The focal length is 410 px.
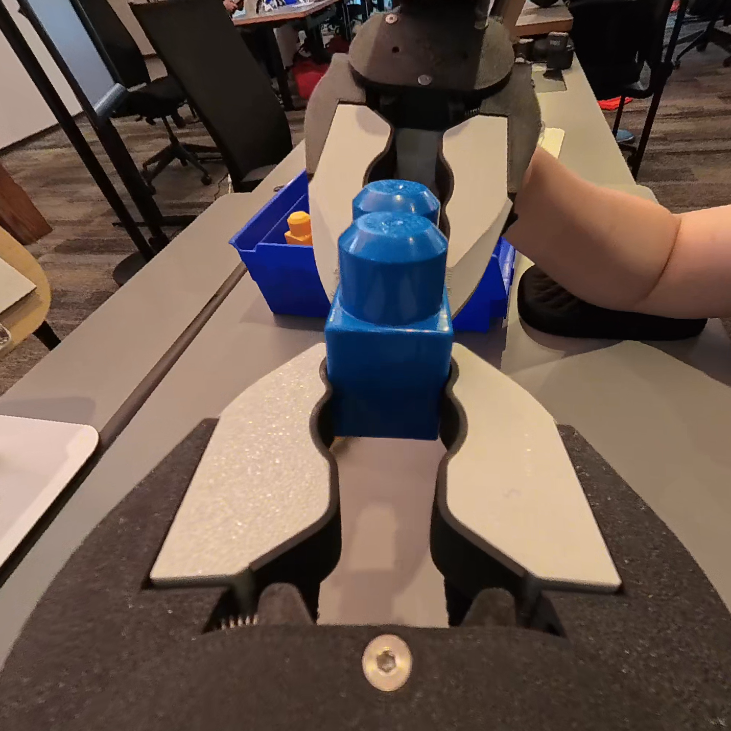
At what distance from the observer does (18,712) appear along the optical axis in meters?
0.050

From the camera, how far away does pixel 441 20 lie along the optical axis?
0.605 feet

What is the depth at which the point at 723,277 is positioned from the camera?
0.310m

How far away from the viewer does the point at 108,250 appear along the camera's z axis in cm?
243.2

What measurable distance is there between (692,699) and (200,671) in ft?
0.195

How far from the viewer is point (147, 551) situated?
6.7cm

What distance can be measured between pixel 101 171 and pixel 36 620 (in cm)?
213.0

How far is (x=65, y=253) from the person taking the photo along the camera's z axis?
2.478m

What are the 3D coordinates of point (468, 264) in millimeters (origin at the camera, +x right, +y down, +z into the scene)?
(39, -37, 150)

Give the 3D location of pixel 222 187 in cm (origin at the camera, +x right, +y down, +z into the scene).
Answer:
(-91.7, -117.4, 282.2)

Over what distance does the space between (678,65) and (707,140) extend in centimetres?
175.9

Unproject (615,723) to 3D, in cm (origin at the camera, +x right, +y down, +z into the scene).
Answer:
(2.8, 3.9, 4.2)

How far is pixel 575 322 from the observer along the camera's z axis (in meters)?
0.409

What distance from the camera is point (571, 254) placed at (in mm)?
325

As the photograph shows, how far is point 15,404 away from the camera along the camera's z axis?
473 millimetres

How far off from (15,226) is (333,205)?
10.439 feet

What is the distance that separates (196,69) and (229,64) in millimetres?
179

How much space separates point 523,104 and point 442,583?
277 mm
